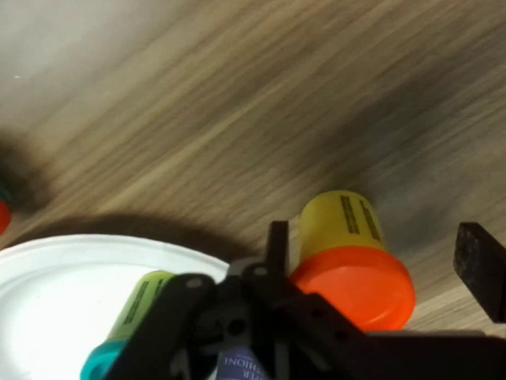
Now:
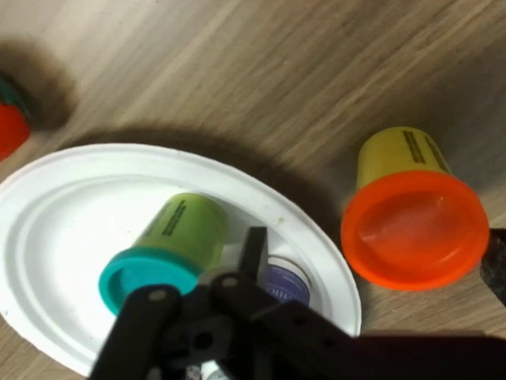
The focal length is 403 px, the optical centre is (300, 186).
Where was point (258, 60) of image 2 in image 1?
[246, 166]
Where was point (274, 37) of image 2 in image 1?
[263, 149]
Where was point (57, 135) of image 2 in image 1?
[36, 215]
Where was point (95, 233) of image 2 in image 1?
[63, 304]
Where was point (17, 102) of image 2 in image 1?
[3, 195]
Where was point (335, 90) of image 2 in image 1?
[313, 193]
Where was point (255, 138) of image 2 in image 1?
[236, 227]
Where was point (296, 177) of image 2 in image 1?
hidden
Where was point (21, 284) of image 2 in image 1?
out of view
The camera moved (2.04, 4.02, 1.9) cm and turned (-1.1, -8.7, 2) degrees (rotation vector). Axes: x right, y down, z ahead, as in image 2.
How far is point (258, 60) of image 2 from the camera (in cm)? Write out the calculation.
Match in image 1: (246, 166)
Lens distortion: small
Without the rotation = (246, 166) rotated by (1.1, 8.7, -2) degrees = (307, 159)
Shift in y = 159 − 60 = 99 px
Pixels from centre = 159 − 186 = -27 px
Depth = (focal length × move down − pixels from centre × move ahead) ÷ shift = (403 × 4.02 − (-27) × 1.9) ÷ 99 = (1620.06 − (-51.3)) ÷ 99 = 1671.36 ÷ 99 = 16.9 cm
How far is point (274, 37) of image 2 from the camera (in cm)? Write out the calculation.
Match in image 1: (263, 149)
Lens distortion: small
Without the rotation = (263, 149) rotated by (1.1, 8.7, -2) degrees = (323, 142)
Shift in y = 142 − 37 = 105 px
Pixels from centre = 142 − 186 = -44 px
Depth = (focal length × move down − pixels from centre × move ahead) ÷ shift = (403 × 4.02 − (-44) × 1.9) ÷ 105 = (1620.06 − (-83.6)) ÷ 105 = 1703.66 ÷ 105 = 16.2 cm
